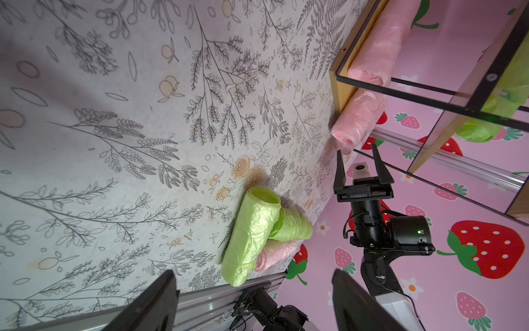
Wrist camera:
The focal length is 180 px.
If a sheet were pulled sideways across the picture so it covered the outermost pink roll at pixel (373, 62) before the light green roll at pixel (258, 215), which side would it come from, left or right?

right

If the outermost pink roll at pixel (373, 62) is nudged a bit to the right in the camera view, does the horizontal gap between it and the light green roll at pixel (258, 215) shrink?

no

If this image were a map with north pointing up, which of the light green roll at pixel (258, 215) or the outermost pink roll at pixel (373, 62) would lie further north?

the outermost pink roll

